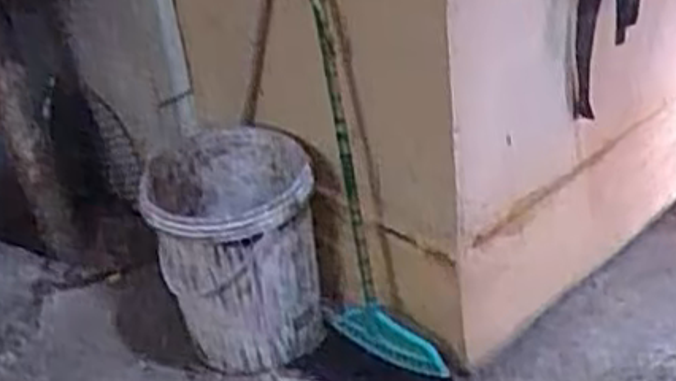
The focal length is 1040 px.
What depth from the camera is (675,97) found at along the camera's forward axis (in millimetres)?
2007

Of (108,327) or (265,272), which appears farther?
(108,327)

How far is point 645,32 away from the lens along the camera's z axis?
5.964 ft

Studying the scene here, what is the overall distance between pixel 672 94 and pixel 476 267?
612mm

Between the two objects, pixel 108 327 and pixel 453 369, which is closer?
pixel 453 369

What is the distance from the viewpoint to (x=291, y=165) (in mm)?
1722

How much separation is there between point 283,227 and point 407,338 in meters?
0.29

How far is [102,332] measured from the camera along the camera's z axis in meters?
1.91

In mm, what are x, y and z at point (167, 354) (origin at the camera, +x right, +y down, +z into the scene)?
(-301, 290, 1837)

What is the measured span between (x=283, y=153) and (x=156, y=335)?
420 millimetres

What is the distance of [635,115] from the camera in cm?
193.2

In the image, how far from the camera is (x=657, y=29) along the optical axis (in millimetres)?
1864

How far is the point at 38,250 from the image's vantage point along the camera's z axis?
6.580 feet

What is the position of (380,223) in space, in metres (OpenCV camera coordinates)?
(0.067, 0.052, 1.661)

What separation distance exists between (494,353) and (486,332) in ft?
0.27

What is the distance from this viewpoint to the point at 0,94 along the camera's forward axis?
1948 millimetres

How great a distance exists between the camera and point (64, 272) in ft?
6.49

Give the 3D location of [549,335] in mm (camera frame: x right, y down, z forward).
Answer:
(380, 260, 1850)

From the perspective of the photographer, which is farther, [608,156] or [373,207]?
[608,156]

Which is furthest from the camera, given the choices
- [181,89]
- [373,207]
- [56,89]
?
[56,89]

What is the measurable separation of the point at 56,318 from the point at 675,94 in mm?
1256

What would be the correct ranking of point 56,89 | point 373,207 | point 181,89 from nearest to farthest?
point 373,207 → point 181,89 → point 56,89

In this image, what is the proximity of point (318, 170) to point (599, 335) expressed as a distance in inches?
23.34
